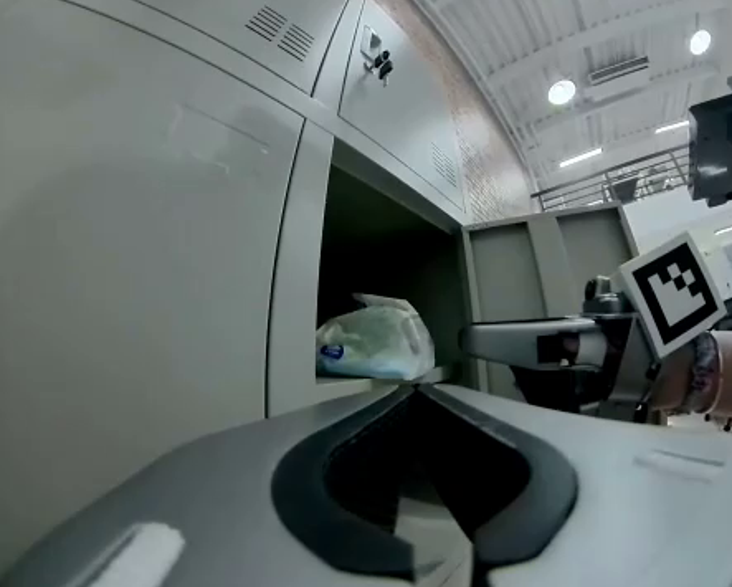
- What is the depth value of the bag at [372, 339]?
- 26.0 centimeters.
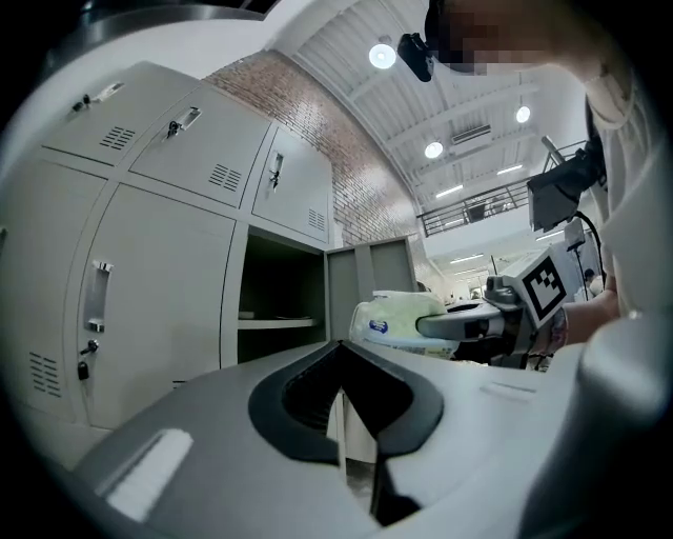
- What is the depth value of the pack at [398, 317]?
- 20.3 centimeters.
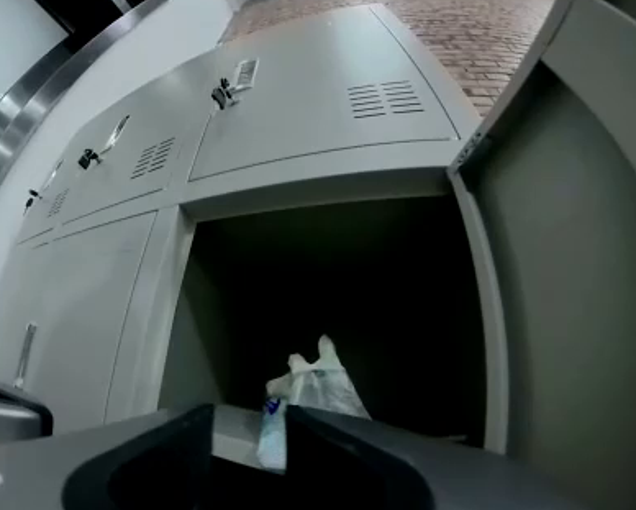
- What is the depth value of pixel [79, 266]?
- 21.9 centimeters.
